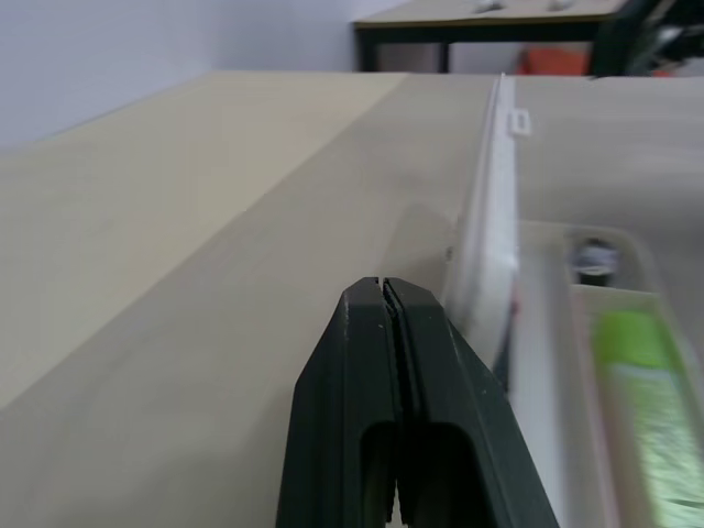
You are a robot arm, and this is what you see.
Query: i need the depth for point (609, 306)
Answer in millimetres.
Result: 202 mm
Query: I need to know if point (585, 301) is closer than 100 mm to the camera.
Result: no
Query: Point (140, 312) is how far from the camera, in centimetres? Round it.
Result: 23 cm
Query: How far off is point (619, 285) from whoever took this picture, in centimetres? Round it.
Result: 22 cm
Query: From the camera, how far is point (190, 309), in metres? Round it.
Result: 0.23 m
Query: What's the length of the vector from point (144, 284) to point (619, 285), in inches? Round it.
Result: 10 in
